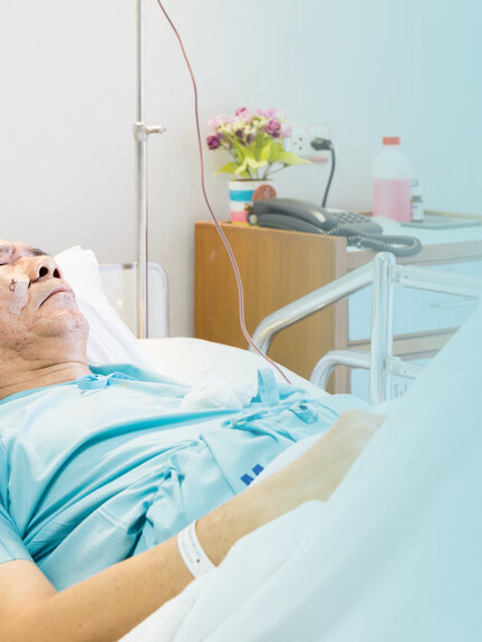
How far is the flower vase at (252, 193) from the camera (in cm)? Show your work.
Edges: (228, 196), (276, 196)
True size: about 13.3 cm
Apparent size = 276 - 228 = 48 px
Focal length: about 950 px
Distance from the camera = focal length * true size / apparent size = 950 * 13.3 / 48 = 263.2 cm
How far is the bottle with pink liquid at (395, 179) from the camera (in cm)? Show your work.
Edges: (392, 136), (392, 221)
True size: about 24.0 cm
Apparent size = 221 - 136 = 85 px
Distance from the camera = focal length * true size / apparent size = 950 * 24.0 / 85 = 268.2 cm
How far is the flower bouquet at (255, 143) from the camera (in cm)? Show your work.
Edges: (207, 149), (283, 118)
True size: about 22.4 cm
Apparent size = sqrt((283 - 207)^2 + (149 - 118)^2) = 82 px
Distance from the camera = focal length * true size / apparent size = 950 * 22.4 / 82 = 259.5 cm
